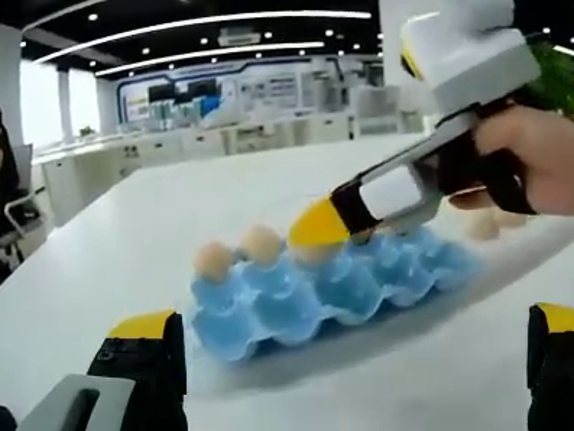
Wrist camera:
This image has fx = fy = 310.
The white tray at pixel [519, 239] further away than the blue egg tray at pixel [324, 294]? Answer in JSON.
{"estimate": true}
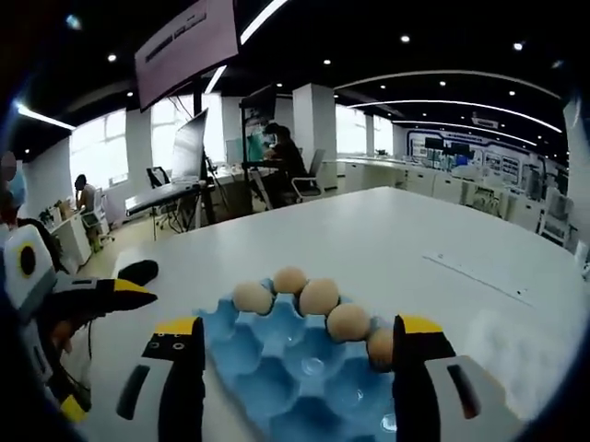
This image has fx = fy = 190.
The spot at pixel [427, 255] further away than the white table at pixel [406, 239]? Answer in JSON.
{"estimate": false}
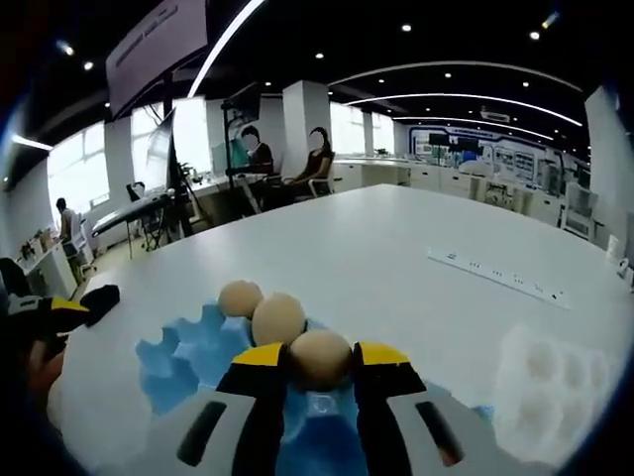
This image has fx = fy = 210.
The spot at pixel [191, 290] further away than the spot at pixel [180, 360]? Answer in JSON.
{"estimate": true}
